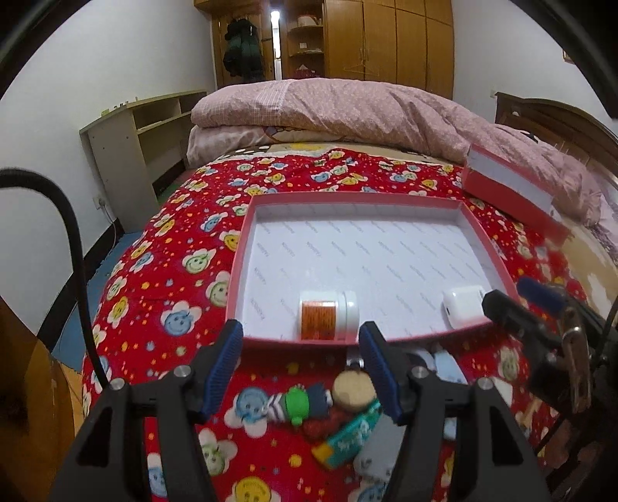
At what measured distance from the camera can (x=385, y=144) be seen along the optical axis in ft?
2.062

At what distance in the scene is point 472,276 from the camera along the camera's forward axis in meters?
0.219

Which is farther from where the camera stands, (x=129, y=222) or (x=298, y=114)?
(x=129, y=222)

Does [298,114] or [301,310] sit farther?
[298,114]

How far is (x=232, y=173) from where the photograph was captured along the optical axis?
446 mm

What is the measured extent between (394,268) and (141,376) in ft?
0.866

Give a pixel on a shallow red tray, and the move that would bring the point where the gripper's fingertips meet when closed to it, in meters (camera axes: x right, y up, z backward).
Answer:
[247,216], offset (-0.054, 0.085, -0.113)

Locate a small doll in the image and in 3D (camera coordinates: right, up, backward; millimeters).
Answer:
(309, 400), at (7, -91, -141)

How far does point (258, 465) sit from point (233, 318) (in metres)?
0.117

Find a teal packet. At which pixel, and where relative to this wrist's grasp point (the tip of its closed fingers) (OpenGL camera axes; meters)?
(348, 436), offset (0.033, -0.082, 0.004)

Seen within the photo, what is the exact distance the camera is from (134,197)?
3.486 ft

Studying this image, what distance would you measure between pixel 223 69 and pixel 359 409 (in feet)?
11.773

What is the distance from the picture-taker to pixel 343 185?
0.357 m

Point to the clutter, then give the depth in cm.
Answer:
(348, 417), 13.8 cm

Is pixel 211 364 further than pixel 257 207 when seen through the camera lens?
No

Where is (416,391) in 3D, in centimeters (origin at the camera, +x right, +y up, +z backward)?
(4.1, -4.4, -6.6)

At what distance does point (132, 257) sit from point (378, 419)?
0.342 metres

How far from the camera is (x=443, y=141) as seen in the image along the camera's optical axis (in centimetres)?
55.4

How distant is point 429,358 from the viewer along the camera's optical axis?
0.494 ft

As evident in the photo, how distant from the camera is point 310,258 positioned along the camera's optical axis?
0.791ft

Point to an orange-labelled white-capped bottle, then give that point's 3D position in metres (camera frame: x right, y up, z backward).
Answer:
(328, 315), at (0.020, -0.034, -0.157)

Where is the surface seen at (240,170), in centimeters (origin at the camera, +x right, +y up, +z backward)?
(-12.2, 19.6, -45.5)

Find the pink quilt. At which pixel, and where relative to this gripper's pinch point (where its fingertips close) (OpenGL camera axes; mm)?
[348, 104], offset (151, 527, -469)
